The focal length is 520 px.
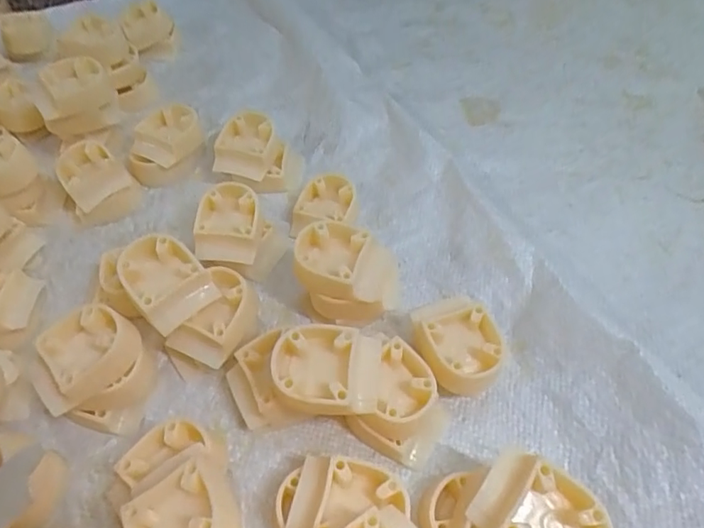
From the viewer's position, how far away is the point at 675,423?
303 mm

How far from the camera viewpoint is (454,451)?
1.047 feet

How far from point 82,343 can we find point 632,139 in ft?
1.610

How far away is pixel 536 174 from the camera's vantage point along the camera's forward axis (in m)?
0.467

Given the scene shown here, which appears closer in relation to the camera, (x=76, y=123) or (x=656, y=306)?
(x=656, y=306)

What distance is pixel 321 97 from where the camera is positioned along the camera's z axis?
480mm

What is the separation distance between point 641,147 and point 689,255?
128 mm

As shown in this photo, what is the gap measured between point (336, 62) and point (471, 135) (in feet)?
0.518

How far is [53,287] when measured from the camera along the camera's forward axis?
1.319ft

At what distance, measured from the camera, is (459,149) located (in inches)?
18.62

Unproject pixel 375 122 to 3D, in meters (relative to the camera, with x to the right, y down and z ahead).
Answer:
(0.021, -0.130, 0.476)

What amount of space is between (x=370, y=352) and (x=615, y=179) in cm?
28.9

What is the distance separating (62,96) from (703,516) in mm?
529

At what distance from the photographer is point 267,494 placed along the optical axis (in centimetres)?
30.6

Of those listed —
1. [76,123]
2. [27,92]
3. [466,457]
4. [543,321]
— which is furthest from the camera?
[27,92]

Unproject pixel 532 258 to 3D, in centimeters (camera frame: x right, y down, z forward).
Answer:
(13.4, -0.4, 38.3)

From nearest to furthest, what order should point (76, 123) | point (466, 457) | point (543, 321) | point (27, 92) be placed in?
point (466, 457), point (543, 321), point (76, 123), point (27, 92)

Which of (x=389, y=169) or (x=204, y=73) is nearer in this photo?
(x=389, y=169)

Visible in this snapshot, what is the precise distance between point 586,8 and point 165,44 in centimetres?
49.7

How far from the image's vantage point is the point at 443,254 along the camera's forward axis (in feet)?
1.325

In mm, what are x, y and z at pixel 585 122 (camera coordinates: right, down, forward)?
(221, -134, 489)

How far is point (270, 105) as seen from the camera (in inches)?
20.55
